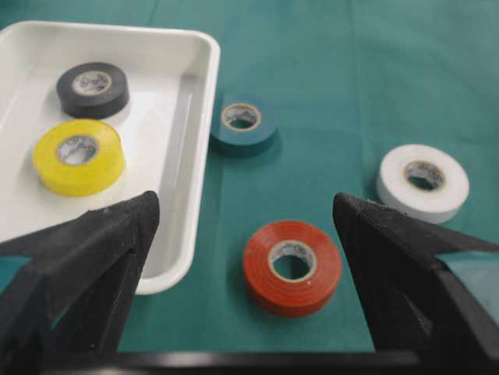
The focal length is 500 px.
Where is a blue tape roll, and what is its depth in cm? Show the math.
Pixel: (235, 141)
Opposite edges: (216, 117), (273, 140)
Size in the image = √((273 - 216)² + (140 - 117)²) = 61 px
True size ≈ 5.8 cm
Depth = focal length · true size / size in the image = 500 · 5.8 / 61 = 47.5 cm
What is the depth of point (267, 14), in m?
0.61
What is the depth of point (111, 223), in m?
0.13
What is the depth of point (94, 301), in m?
0.13
